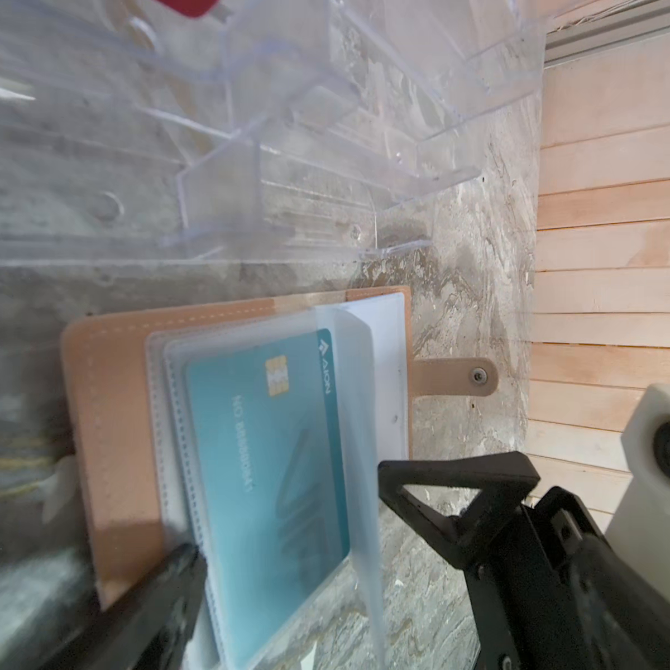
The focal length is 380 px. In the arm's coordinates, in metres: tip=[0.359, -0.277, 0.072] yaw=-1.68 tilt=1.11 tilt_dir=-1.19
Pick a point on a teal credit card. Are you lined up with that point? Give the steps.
Teal credit card: at (266, 464)
Going straight down, the gripper lands at: (271, 516)
Gap right in the picture ≈ -0.003 m
Gap up in the picture ≈ 0.016 m
Picture right, in the arm's axes = (cos(yaw), sin(yaw)) = (cos(-1.68), sin(-1.68)) = (-0.109, -0.994)
Picture up, in the arm's axes = (-sin(yaw), cos(yaw)) = (0.994, -0.109)
Move = gap right × picture right + gap up × picture up = -0.003 × (-0.109, -0.994) + 0.016 × (0.994, -0.109) = (0.016, 0.001) m
Goal = tip + move = (0.359, -0.277) + (0.016, 0.001) = (0.375, -0.276) m
Length of the move = √(0.016² + 0.001²) = 0.016 m
Lined up (within 0.02 m)? 0.016 < 0.02, so yes
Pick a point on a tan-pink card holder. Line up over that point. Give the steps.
Tan-pink card holder: at (115, 406)
Going straight down, the gripper lands at: (271, 516)
Gap right in the picture ≈ -0.040 m
Gap up in the picture ≈ 0.038 m
Picture right, in the arm's axes = (cos(yaw), sin(yaw)) = (cos(-1.68), sin(-1.68)) = (-0.109, -0.994)
Picture up, in the arm's axes = (-sin(yaw), cos(yaw)) = (0.994, -0.109)
Move = gap right × picture right + gap up × picture up = -0.040 × (-0.109, -0.994) + 0.038 × (0.994, -0.109) = (0.042, 0.036) m
Goal = tip + move = (0.359, -0.277) + (0.042, 0.036) = (0.401, -0.241) m
Length of the move = √(0.042² + 0.036²) = 0.055 m
Already lined up (within 0.02 m)? 0.055 ≥ 0.02, so no
